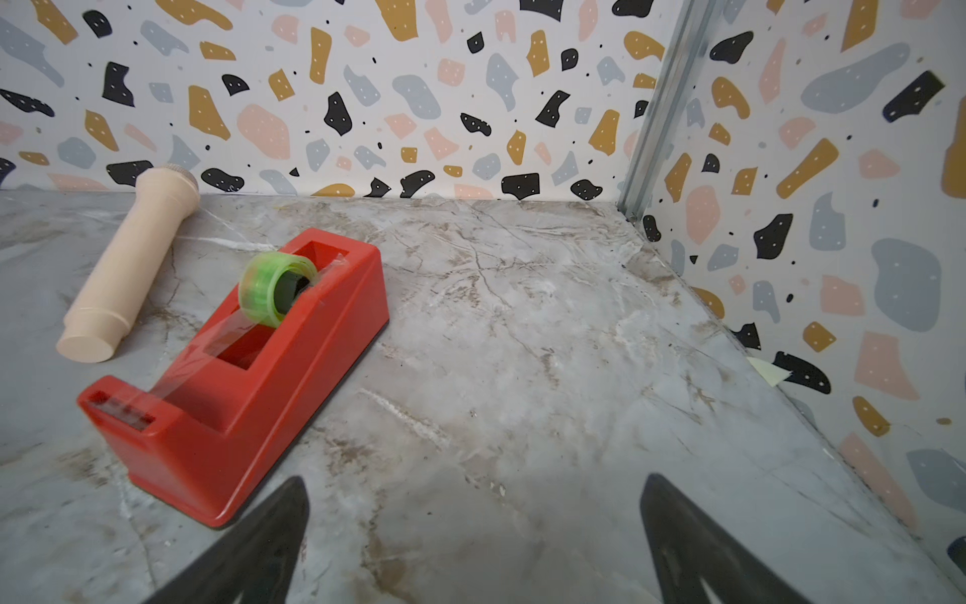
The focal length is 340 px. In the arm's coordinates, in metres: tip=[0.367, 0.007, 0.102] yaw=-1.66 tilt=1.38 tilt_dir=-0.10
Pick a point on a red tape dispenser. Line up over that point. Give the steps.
Red tape dispenser: at (235, 386)
Going straight down, the gripper lands at: (457, 594)
Error right in the picture ≈ -0.109 m
Error up in the picture ≈ 0.060 m
Picture right, in the arm's axes = (cos(yaw), sin(yaw)) = (cos(-1.66), sin(-1.66)) = (-0.089, -0.996)
Picture up, in the arm's axes = (-sin(yaw), cos(yaw)) = (0.996, -0.089)
Move = error right * picture right + error up * picture up = -0.109 * (-0.089, -0.996) + 0.060 * (0.996, -0.089) = (0.069, 0.103) m
New position = tip + move = (0.367, 0.007) + (0.069, 0.103) = (0.436, 0.110) m
Length of the move = sqrt(0.069^2 + 0.103^2) = 0.124 m
Lined up already (within 0.02 m)? 0.124 >= 0.02, so no
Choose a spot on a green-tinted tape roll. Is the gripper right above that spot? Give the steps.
Green-tinted tape roll: at (277, 285)
Going straight down, the gripper lands at: (457, 594)
Error right in the picture ≈ -0.105 m
Error up in the picture ≈ 0.108 m
Picture right, in the arm's axes = (cos(yaw), sin(yaw)) = (cos(-1.66), sin(-1.66)) = (-0.089, -0.996)
Picture up, in the arm's axes = (-sin(yaw), cos(yaw)) = (0.996, -0.089)
Move = error right * picture right + error up * picture up = -0.105 * (-0.089, -0.996) + 0.108 * (0.996, -0.089) = (0.117, 0.095) m
New position = tip + move = (0.367, 0.007) + (0.117, 0.095) = (0.484, 0.102) m
Length of the move = sqrt(0.117^2 + 0.095^2) = 0.151 m
Lined up (within 0.02 m)? 0.151 >= 0.02, so no
